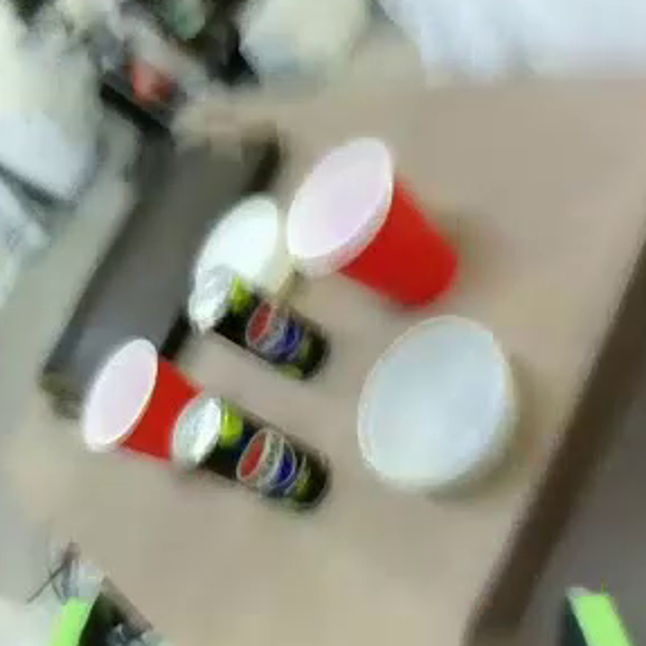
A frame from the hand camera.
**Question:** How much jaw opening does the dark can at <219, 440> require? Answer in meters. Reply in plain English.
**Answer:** My estimate is 0.044 m.

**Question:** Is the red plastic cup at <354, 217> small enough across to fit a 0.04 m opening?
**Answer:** No.

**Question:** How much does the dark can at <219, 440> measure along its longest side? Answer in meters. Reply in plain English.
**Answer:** About 0.120 m.

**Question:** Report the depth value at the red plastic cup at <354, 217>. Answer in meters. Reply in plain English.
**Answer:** Roughly 0.557 m.

